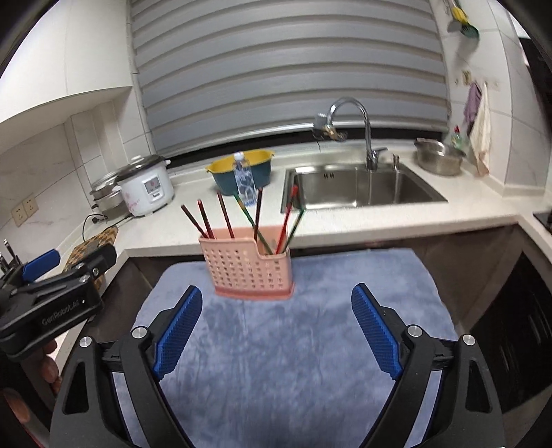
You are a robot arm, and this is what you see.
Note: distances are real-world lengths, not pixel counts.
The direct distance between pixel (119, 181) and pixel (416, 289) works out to 108cm.
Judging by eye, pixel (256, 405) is 25cm from the camera.
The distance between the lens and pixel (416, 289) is 37cm.
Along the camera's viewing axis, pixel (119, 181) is 71cm out.
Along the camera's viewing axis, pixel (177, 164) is 114cm out.
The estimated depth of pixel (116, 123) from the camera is 89cm.
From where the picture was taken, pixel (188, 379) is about 30cm away.
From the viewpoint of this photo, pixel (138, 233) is 71cm away.
